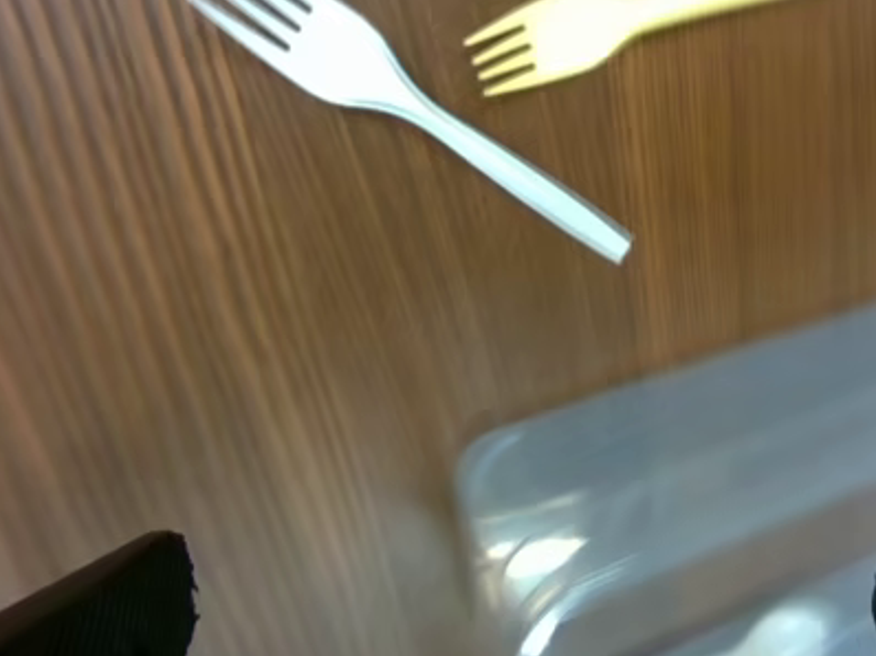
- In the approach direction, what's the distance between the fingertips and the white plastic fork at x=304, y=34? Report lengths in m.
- Around 0.150 m
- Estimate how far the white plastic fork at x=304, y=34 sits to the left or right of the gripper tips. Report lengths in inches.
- 2.6 in left
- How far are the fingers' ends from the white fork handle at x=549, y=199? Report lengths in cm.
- Around 17.7 cm
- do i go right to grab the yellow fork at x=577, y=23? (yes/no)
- Yes
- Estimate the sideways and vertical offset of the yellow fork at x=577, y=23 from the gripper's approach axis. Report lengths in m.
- 0.013 m right; 0.055 m up
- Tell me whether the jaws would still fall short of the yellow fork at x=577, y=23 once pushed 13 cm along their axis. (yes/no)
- Yes
